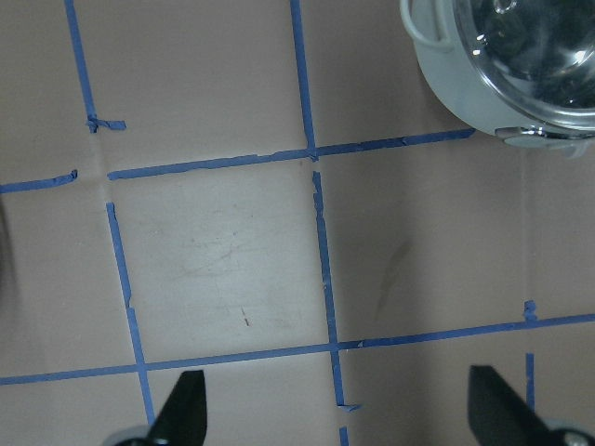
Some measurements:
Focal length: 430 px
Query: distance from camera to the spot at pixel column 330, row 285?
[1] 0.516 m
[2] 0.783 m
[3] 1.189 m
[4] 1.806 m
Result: 1
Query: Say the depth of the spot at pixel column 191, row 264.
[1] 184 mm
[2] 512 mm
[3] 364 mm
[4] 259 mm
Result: 2
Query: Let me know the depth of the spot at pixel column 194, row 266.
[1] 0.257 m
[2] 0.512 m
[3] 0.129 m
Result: 2
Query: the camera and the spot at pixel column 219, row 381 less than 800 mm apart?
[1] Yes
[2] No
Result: 1
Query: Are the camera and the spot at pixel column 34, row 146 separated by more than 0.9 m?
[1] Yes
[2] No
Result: 2
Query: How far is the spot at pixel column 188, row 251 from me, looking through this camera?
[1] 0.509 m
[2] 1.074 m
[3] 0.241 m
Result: 1
